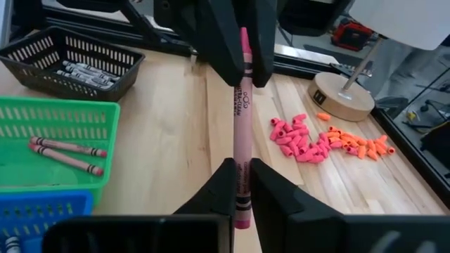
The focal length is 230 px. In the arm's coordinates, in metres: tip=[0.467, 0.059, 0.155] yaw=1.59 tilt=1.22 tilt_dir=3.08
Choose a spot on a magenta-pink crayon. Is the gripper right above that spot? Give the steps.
Magenta-pink crayon: pixel (240, 112)
Spot straight below the gripper: (246, 166)
Offset right in the image ≈ -0.008 m
Offset up in the image ≈ 0.014 m
Image right, in the arm's axes = (cos(yaw), sin(yaw)) = (cos(1.59), sin(1.59)) = (-0.019, 1.000)
Image up, in the arm's axes = (-sin(yaw), cos(yaw)) = (-1.000, -0.019)
Move = offset right · image right + offset up · image up = -0.008 · (-0.019, 1.000) + 0.014 · (-1.000, -0.019) = (-0.014, -0.008) m
Goal = tip + move = (0.467, 0.059) + (-0.014, -0.008) = (0.453, 0.051) m
Length of the move = √((-0.014)² + (-0.008)²) = 0.016 m
Lined up (within 0.02 m)? 0.016 < 0.02, so yes
